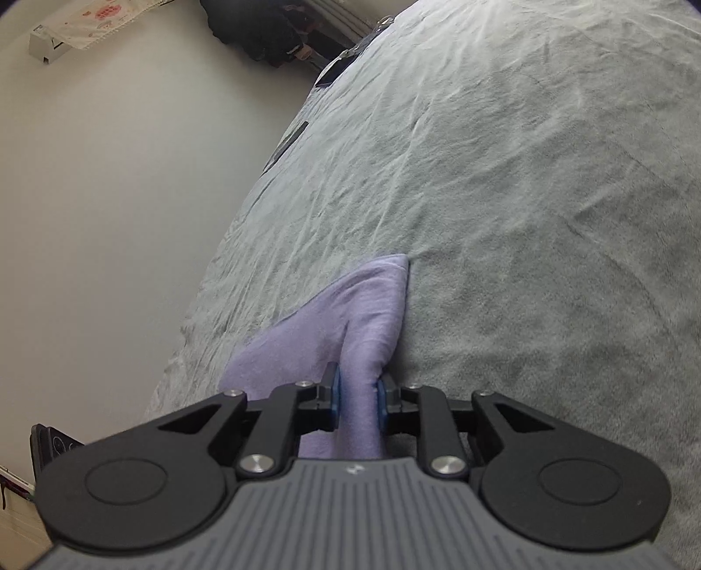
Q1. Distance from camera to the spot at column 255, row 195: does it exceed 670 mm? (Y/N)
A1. Y

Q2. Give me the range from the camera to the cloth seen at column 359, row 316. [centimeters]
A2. It's 15.7 cm away.

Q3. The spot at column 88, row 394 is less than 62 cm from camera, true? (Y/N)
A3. N

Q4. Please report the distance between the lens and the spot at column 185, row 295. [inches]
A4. It's about 54.7 in away.

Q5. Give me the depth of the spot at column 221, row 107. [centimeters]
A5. Close to 163.6 cm.

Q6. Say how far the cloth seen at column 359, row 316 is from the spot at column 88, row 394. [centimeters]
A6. roughly 145.2 cm

